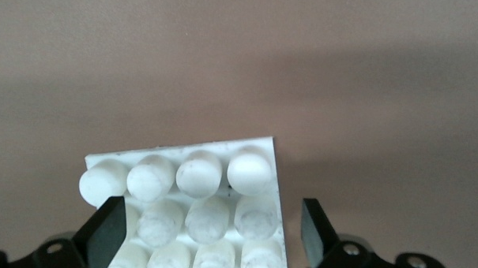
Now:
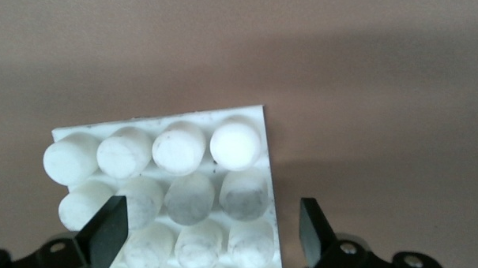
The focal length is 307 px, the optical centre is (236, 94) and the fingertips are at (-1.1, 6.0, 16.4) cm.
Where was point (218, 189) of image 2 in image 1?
[233, 211]
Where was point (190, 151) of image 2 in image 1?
[209, 178]
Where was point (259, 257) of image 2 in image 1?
out of view
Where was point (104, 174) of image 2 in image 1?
[133, 198]
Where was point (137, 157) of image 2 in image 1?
[162, 183]
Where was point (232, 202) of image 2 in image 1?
[246, 223]
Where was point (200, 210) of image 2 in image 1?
[217, 231]
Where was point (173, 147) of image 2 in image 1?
[195, 175]
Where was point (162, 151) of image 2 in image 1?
[185, 178]
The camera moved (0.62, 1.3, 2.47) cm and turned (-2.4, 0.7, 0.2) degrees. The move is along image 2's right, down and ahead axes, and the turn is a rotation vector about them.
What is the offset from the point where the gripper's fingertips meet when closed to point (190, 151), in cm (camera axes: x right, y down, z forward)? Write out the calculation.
Match in image 1: (209, 178)
Lens distortion: small
Corrected for the turn = (209, 178) rotated by (2.4, -0.7, -0.2) degrees = (206, 165)
Parallax in x = 206 − 190 = 16 px
Pixels from centre = 206 − 236 = -30 px
Depth = (focal length × move right − pixels from centre × move ahead) / parallax = (307 × 0.62 − (-30) × 2.47) / 16 = (190.34 − (-74.1)) / 16 = 264.44 / 16 = 16.5 cm
Right of the camera = (x − centre x) × depth / focal length = (190 − 236) × 16.5 / 307 = -2.5 cm
Down from the camera = (y − centre y) × depth / focal length = (151 − 94) × 16.5 / 307 = 3.1 cm
Offset = (right, down, depth) − fingertips = (-2.5, 3.1, 16.5) − (-1.1, 6.0, 16.4) = (-1.4, -2.9, 0.1) cm
Between the fingers? no
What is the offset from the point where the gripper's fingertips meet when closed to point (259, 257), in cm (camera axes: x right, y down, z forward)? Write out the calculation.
Match in image 1: out of view, so can't triangulate
Depth by eye ≈ 17.3 cm
Right of the camera = (x − centre x) × depth / focal length = (259 − 236) × 17.3 / 307 = 1.3 cm
Down from the camera = (y − centre y) × depth / focal length = (257 − 94) × 17.3 / 307 = 9.2 cm
Offset = (right, down, depth) − fingertips = (1.3, 9.2, 17.3) − (-1.1, 6.0, 16.4) = (2.4, 3.2, 0.9) cm
Between the fingers? no
